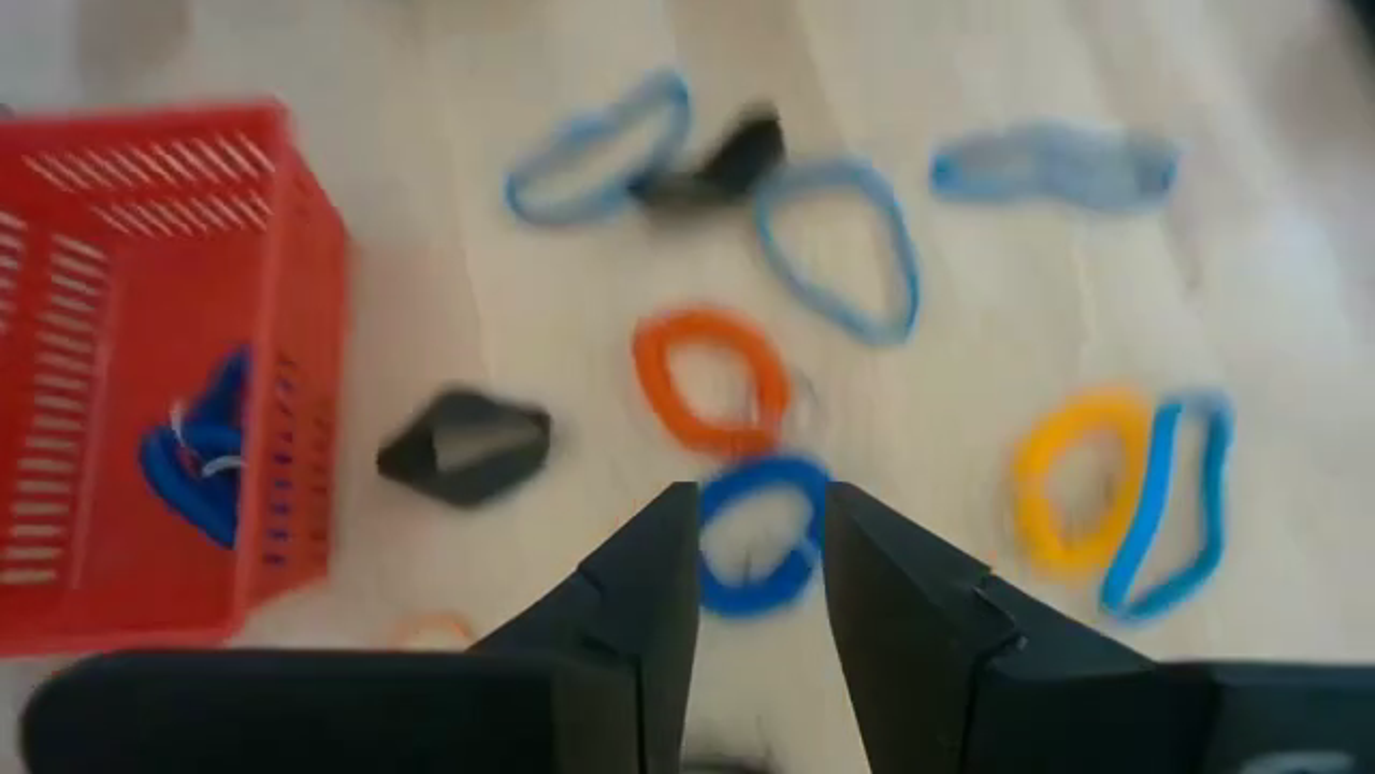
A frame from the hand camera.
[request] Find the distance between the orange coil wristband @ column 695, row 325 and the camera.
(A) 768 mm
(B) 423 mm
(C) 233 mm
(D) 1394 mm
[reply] (C) 233 mm
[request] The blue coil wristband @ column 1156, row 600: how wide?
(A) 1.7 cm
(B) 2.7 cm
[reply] (B) 2.7 cm
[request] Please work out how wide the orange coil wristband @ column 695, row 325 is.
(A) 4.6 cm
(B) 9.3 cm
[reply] (A) 4.6 cm
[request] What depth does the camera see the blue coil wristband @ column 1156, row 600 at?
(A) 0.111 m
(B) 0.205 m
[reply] (B) 0.205 m
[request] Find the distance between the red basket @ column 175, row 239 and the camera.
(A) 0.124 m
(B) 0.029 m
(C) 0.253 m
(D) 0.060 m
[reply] (C) 0.253 m
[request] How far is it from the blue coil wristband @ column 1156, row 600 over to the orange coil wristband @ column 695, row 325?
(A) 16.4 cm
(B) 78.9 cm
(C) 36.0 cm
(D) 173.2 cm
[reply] (A) 16.4 cm
